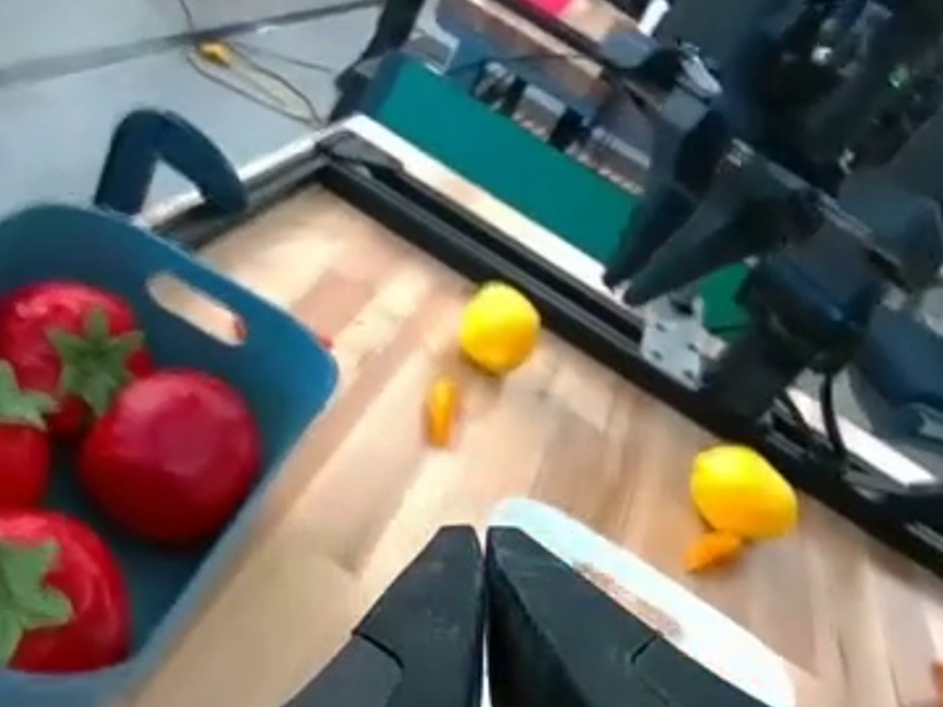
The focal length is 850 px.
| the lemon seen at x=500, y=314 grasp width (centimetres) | 5 |
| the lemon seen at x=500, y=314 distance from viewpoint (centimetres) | 55 |
